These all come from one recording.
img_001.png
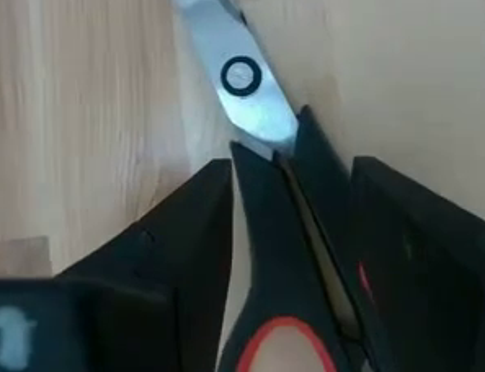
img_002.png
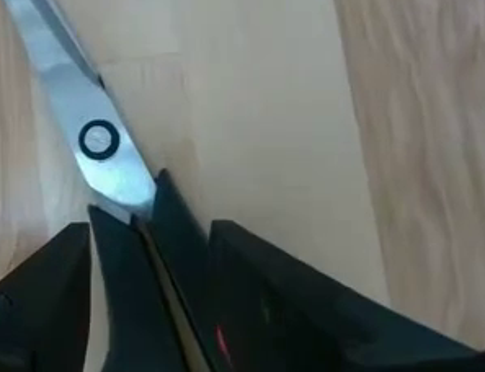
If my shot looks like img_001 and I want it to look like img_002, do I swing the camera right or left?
right
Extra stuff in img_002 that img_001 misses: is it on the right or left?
right
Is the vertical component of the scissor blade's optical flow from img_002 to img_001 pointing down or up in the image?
up
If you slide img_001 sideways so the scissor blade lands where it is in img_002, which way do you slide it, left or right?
left
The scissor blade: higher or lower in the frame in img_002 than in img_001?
lower
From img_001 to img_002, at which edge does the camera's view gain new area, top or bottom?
top
